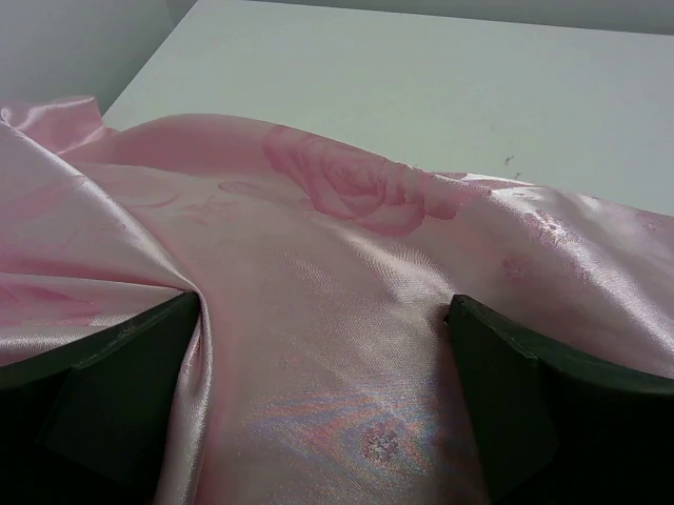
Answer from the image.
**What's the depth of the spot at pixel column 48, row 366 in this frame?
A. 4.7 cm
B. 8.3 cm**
B

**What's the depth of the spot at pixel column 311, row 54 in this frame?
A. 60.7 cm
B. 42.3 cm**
B

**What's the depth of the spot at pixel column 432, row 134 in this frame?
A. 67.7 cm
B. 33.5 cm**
B

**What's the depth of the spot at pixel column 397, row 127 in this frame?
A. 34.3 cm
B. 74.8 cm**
A

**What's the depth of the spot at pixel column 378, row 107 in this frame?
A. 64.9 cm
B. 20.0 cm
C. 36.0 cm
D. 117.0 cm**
C

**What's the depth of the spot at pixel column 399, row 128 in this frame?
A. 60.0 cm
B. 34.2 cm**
B

